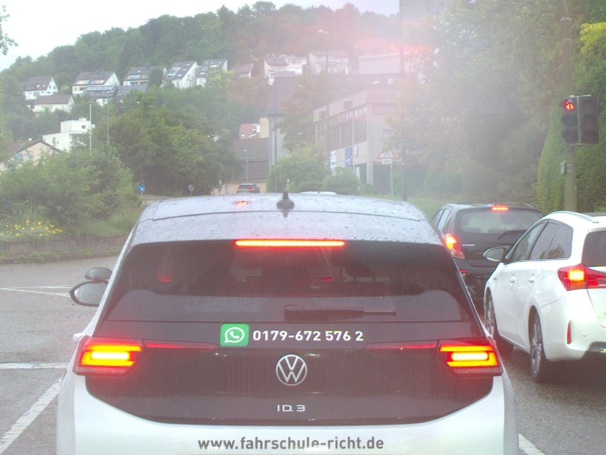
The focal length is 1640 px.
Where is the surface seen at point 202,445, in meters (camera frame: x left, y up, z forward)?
(0.35, -0.75, 5.70)

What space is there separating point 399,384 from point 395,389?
4 centimetres

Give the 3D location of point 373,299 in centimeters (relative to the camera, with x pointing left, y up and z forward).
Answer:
(-25, -25, 580)

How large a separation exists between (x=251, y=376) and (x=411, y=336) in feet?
1.92

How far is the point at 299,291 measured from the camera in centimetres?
577

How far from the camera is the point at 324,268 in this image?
5811 mm

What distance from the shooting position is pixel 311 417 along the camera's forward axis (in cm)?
576

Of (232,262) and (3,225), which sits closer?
(232,262)

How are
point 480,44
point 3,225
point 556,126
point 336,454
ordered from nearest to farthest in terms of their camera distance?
1. point 336,454
2. point 3,225
3. point 556,126
4. point 480,44

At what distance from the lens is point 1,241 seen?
117ft

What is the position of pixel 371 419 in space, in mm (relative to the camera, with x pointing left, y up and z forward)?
(-239, -664, 5751)

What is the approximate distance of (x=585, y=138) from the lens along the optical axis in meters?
29.1

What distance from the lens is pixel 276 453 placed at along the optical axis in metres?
5.72

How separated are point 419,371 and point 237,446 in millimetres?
698

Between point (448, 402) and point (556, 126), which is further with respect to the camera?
point (556, 126)

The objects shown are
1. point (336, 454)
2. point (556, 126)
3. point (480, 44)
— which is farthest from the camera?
point (480, 44)

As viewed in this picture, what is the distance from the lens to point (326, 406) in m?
5.77

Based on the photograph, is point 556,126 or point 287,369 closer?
point 287,369

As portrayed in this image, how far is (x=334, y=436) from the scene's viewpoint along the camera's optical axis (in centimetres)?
576

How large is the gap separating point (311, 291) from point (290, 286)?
0.27 feet

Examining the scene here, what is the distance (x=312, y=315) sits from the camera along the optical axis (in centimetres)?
582

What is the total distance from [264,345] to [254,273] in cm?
26

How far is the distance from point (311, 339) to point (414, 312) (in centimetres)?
41
